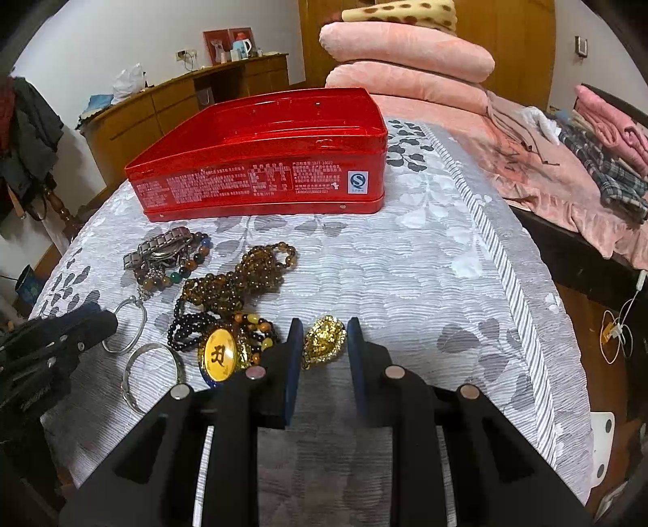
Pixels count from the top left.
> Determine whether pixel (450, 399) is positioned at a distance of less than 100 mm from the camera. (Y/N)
Y.
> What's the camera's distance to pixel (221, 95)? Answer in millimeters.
Approximately 1707 mm.
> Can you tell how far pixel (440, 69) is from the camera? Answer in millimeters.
Approximately 586 mm.
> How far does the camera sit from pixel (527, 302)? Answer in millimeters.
Approximately 129 mm.
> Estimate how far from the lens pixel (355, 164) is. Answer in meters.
Approximately 0.165 m.
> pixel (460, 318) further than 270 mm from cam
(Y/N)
N.
